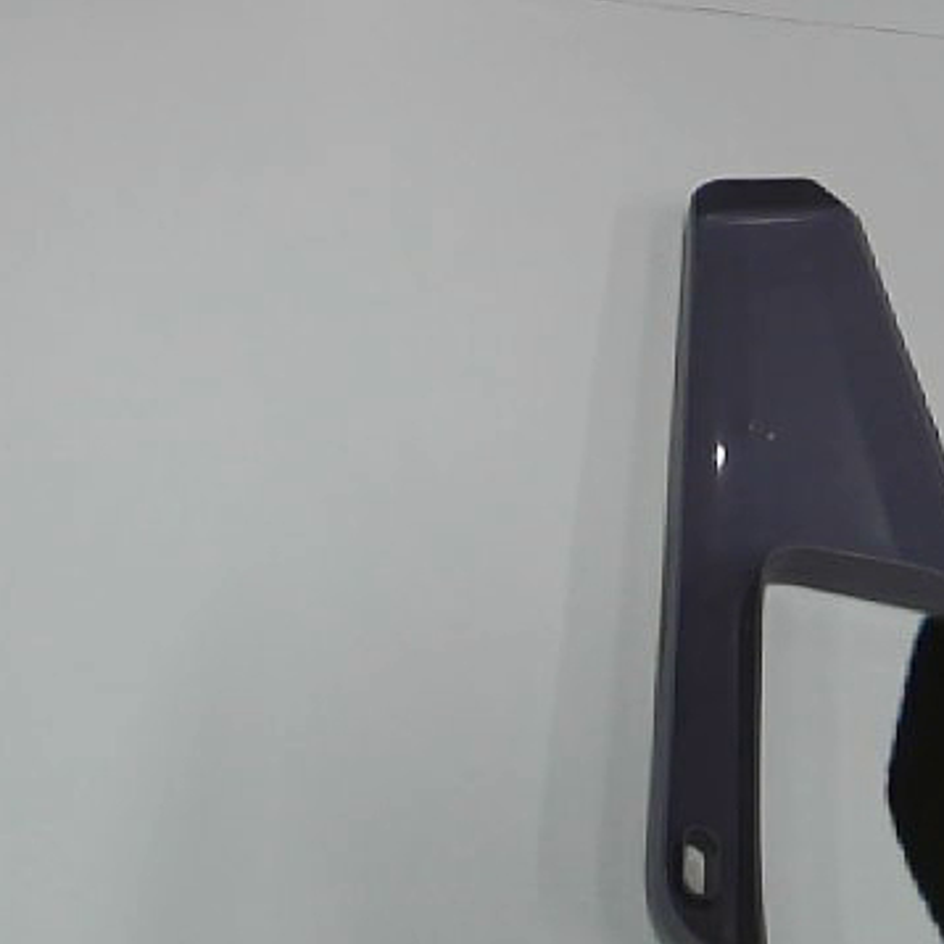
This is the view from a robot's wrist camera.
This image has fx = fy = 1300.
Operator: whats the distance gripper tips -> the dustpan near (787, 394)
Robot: 40.3 cm.
